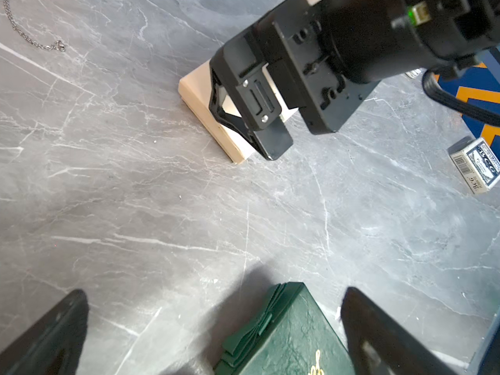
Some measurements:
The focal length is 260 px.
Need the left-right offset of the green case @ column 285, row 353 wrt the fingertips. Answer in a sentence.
With respect to the gripper tips, the lateral displacement of the green case @ column 285, row 353 is 46 mm right.
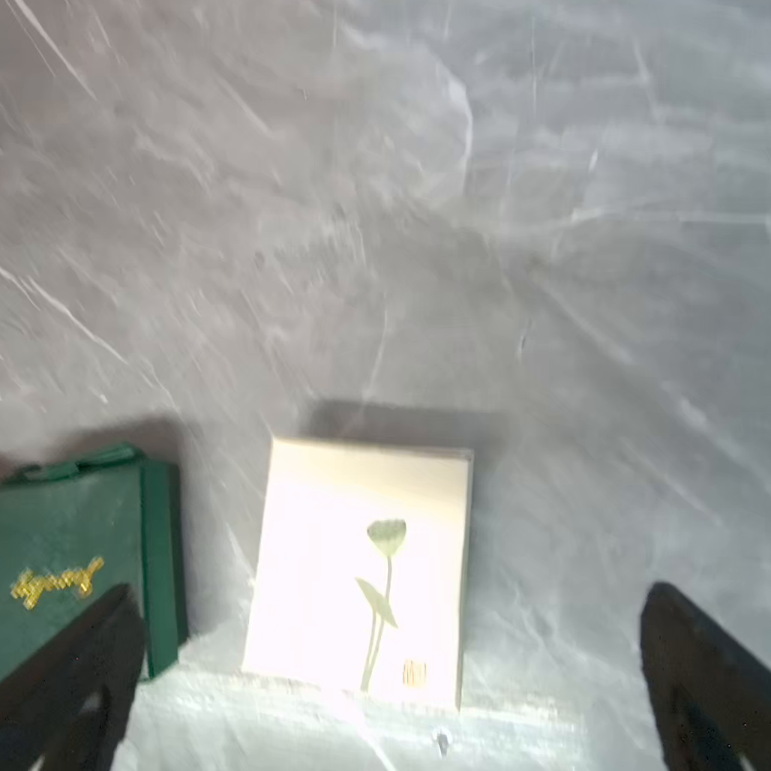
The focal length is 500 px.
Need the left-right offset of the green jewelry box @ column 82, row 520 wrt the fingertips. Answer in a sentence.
With respect to the gripper tips, the lateral displacement of the green jewelry box @ column 82, row 520 is 141 mm left.
